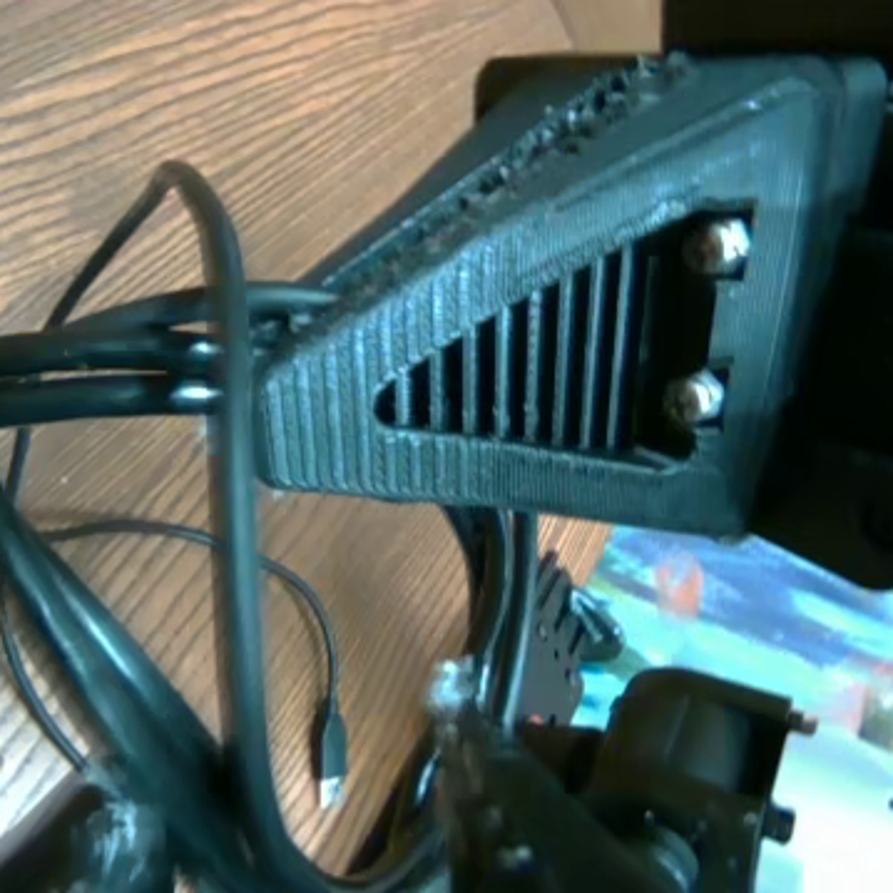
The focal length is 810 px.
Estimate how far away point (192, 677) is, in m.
0.343
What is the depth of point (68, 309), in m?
0.337
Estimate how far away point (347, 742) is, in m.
0.391
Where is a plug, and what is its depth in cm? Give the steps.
Location: (334, 727)
Opposite edges: (330, 700), (330, 807)
Span in pixels = 807 − 700 = 107 px
Real span ≈ 4.9 cm
Distance = focal length × real span ÷ span in pixels = 810 × 4.9 ÷ 107 = 37.1 cm
